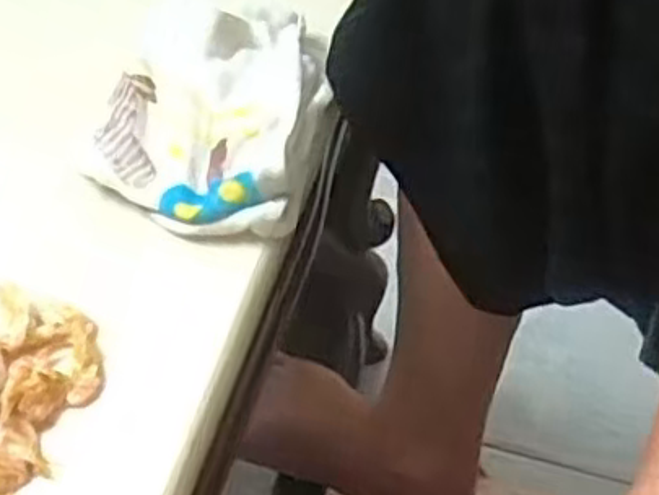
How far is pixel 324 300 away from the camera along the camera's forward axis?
761 mm

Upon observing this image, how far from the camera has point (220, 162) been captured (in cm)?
41.7

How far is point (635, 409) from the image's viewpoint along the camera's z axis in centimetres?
87.6

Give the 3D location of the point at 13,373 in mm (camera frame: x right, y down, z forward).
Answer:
(-117, 46, 360)

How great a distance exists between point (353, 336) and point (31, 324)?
1.392 ft

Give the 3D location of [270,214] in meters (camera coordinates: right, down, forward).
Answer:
(-0.024, -0.014, 0.397)

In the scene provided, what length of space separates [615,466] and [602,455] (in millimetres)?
14

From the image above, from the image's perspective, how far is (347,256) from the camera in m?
0.754

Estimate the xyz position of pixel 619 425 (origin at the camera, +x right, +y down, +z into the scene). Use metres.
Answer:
(0.255, 0.155, 0.870)

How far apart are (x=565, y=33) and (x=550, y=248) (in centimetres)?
11.0

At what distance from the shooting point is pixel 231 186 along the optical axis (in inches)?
15.58

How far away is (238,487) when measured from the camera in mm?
833

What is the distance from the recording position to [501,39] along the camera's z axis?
37.6cm

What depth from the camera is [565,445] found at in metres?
0.856

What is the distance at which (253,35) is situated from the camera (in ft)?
1.462
